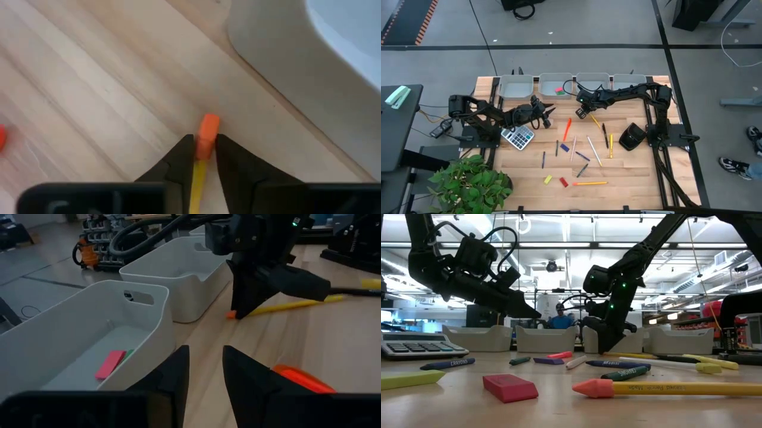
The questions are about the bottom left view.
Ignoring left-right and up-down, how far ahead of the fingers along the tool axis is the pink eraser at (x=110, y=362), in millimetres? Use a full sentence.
Moving straight along its axis, the tool tip reaches the level of the pink eraser at (x=110, y=362) after 116 millimetres.
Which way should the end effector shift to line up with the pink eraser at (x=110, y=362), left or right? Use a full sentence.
The lateral correction needed for the pink eraser at (x=110, y=362) is to the left.
